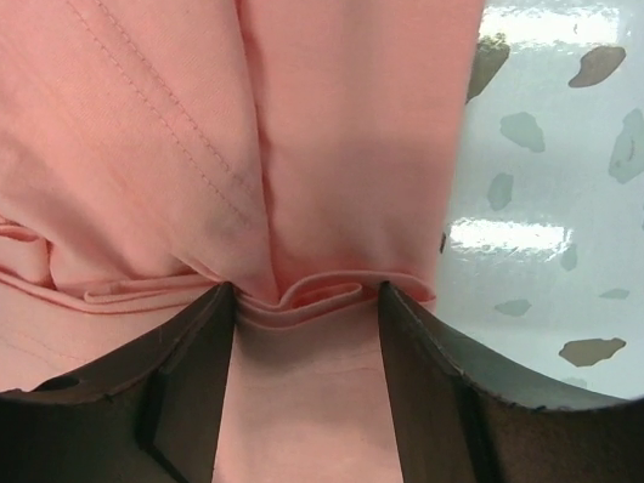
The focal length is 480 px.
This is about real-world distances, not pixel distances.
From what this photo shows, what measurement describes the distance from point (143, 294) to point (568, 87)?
136 mm

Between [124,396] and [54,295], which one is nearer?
[124,396]

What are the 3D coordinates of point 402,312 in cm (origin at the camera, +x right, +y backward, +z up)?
(1.9, -11.5, -1.7)

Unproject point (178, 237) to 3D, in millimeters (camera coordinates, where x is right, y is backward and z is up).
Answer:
(-42, -138, 1)

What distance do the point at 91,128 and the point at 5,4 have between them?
37 mm

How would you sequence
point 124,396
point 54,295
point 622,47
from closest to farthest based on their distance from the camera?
point 124,396 → point 622,47 → point 54,295

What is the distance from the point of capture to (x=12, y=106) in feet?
0.43

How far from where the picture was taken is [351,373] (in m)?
0.16

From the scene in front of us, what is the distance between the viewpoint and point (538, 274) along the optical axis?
0.495 feet

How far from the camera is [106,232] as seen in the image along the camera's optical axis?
0.472 feet

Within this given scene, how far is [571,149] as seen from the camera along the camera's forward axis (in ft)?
0.44

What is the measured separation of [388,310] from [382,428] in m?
0.06

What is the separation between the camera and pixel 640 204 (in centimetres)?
13.9

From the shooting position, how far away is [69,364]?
0.16 meters

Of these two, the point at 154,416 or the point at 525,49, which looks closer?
the point at 154,416

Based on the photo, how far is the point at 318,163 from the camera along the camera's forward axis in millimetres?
135

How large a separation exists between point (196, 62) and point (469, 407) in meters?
0.10

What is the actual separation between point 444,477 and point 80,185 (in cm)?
12.3

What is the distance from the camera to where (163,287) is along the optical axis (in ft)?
0.49

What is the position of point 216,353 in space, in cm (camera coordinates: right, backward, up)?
(-2.6, -11.8, -2.8)

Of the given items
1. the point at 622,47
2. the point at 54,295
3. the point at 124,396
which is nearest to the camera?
the point at 124,396

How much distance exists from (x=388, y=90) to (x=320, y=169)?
28mm

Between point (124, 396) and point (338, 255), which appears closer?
point (124, 396)
